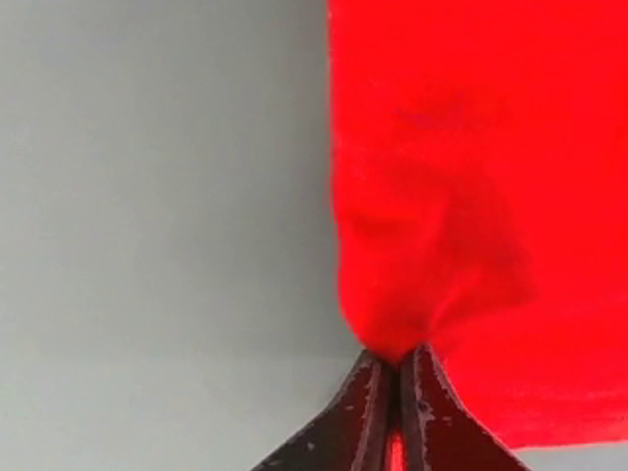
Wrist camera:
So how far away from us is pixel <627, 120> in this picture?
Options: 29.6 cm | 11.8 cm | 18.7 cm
11.8 cm
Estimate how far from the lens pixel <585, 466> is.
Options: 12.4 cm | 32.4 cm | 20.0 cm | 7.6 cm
20.0 cm
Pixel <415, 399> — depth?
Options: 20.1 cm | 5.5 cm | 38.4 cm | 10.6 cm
10.6 cm
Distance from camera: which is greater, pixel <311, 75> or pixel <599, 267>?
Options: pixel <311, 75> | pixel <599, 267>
pixel <599, 267>
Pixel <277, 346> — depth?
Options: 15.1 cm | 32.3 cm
15.1 cm
